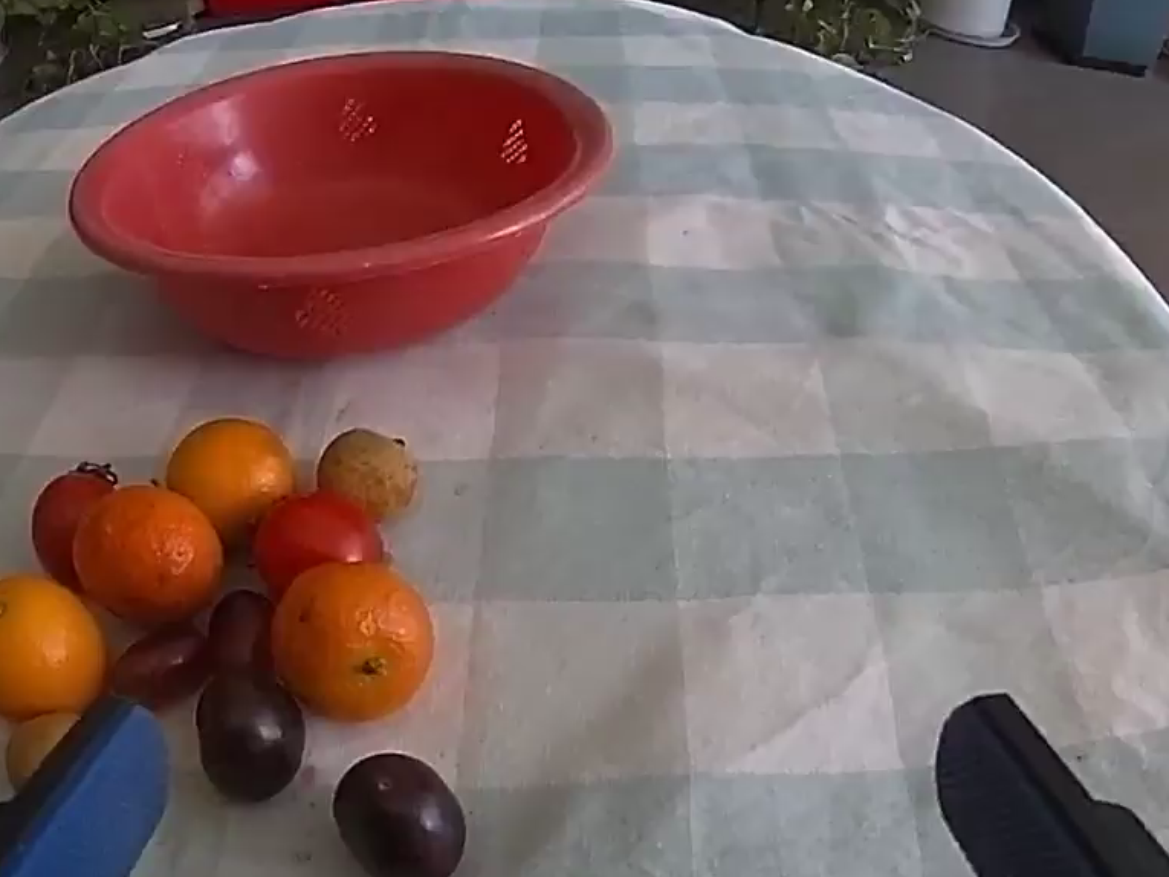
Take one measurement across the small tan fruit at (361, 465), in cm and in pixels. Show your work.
Actual size ≈ 2.8 cm
Opposite edges: (327, 447), (416, 495)
Size in the image = √((416 − 327)² + (495 − 447)²) = 101 px
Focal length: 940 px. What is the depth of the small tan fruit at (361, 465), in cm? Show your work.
Depth = focal length × actual size ÷ size in the image = 940 × 2.8 ÷ 101 = 26.1 cm
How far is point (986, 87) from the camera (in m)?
1.740
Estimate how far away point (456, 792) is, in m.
0.203
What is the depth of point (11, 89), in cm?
187.9
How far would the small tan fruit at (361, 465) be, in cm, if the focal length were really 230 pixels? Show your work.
Depth = focal length × actual size ÷ size in the image = 230 × 2.8 ÷ 101 = 6.4 cm
